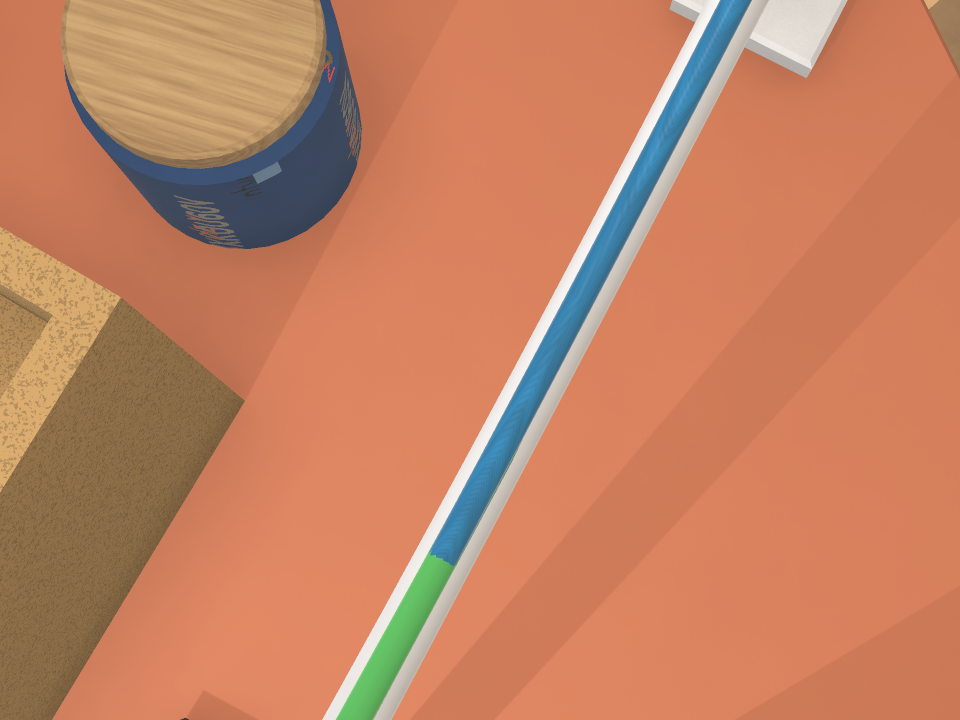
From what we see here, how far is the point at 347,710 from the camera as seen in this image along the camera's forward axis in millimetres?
353

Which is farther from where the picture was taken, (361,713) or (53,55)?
(53,55)

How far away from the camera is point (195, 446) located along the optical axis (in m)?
0.600

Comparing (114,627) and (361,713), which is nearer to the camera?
(361,713)

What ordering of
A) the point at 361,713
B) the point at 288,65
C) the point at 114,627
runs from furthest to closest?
1. the point at 114,627
2. the point at 288,65
3. the point at 361,713

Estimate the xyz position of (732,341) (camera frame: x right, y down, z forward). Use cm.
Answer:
(9.3, -0.7, 64.1)

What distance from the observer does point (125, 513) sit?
0.554 m

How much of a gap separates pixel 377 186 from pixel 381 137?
0.019 metres

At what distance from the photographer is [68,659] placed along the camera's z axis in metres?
0.593

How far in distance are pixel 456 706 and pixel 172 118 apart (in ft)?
0.772

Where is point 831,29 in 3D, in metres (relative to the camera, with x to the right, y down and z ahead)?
(0.129, -0.122, 0.644)

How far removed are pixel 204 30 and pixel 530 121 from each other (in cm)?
16.2

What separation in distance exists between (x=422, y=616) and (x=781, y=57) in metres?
0.346

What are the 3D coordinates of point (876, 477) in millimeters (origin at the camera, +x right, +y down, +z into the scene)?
(144, 43, 634)

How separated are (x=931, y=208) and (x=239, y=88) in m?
0.270

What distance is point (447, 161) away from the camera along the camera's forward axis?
2.135ft

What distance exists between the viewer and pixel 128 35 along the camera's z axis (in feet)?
1.732

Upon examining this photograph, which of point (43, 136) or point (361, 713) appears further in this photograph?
point (43, 136)

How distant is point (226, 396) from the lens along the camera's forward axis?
60.3cm

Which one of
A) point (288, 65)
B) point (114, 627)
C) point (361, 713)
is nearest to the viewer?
point (361, 713)

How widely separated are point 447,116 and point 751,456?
0.554 ft

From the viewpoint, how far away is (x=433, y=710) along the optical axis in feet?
2.045

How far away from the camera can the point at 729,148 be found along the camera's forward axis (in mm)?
651
